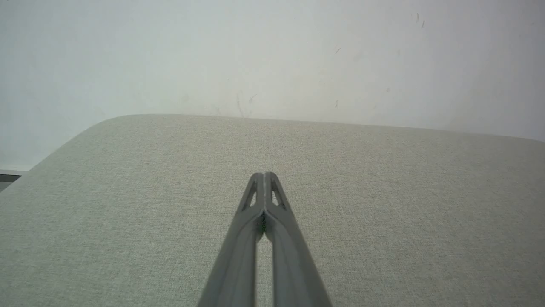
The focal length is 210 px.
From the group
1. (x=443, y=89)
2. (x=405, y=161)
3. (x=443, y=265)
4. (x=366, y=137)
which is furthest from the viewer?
(x=443, y=89)

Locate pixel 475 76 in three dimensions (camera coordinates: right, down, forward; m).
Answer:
(0.538, -0.189, 0.524)

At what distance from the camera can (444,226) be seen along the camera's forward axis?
8.07 inches

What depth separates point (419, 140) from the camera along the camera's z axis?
34.7 cm

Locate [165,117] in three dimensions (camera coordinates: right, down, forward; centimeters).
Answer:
(-21.9, -6.5, 43.6)

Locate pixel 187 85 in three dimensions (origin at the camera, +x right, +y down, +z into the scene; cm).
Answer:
(-22.0, -16.6, 55.6)

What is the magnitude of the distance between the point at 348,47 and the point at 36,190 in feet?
1.990

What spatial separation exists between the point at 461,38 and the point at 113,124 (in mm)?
792

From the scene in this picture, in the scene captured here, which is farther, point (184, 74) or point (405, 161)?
point (184, 74)

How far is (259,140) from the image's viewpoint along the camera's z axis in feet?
1.126

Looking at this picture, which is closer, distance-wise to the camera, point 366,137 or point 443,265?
point 443,265

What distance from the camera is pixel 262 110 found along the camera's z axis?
593 millimetres

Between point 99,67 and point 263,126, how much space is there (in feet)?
1.579

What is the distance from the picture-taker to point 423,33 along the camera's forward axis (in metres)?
0.470

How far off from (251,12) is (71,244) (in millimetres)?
493

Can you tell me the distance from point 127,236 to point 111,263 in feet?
0.081

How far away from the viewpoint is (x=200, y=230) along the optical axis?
0.196 metres

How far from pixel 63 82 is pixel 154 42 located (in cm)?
30.5

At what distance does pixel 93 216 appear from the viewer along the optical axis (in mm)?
206

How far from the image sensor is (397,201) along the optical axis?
22.9 centimetres

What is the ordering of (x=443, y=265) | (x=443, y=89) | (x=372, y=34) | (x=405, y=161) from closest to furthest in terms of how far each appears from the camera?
1. (x=443, y=265)
2. (x=405, y=161)
3. (x=372, y=34)
4. (x=443, y=89)

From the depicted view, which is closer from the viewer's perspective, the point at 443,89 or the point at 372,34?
the point at 372,34

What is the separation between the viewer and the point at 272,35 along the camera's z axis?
48.1 cm
